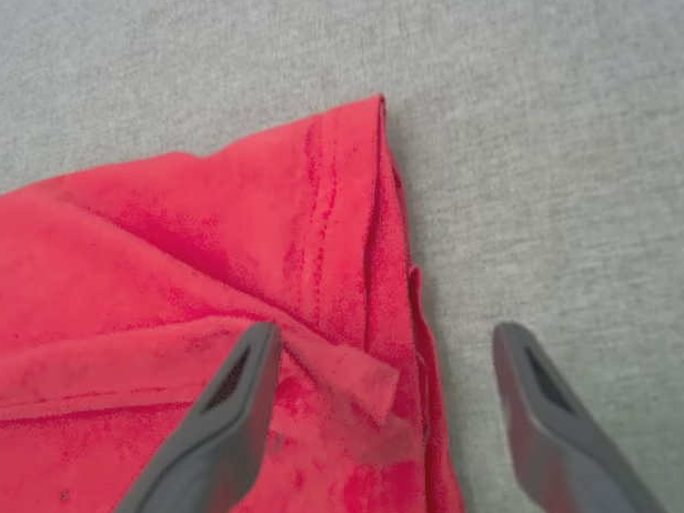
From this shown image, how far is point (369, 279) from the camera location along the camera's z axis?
13.9 centimetres

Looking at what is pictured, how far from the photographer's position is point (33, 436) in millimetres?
174

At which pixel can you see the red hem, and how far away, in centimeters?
[390, 446], 12.7 centimeters

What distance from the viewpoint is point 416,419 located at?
0.419ft

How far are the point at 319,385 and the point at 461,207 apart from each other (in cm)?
6.1

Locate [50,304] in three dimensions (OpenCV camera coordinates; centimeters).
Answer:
(-9.3, 1.6, 17.7)

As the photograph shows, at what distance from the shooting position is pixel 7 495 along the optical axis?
0.172m

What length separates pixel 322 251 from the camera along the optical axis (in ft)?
0.468

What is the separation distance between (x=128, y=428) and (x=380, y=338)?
0.281 ft

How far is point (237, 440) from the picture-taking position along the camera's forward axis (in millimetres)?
79

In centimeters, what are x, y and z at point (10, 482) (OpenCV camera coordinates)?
(-10.7, 7.3, 17.3)

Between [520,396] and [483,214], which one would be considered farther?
[483,214]

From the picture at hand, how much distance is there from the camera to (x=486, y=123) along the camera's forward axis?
0.500 feet

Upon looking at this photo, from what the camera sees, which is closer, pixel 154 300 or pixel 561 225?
pixel 561 225

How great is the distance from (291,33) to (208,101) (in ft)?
0.121

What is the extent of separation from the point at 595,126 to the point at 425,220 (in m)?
0.051

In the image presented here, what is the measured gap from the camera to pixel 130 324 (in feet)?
0.536
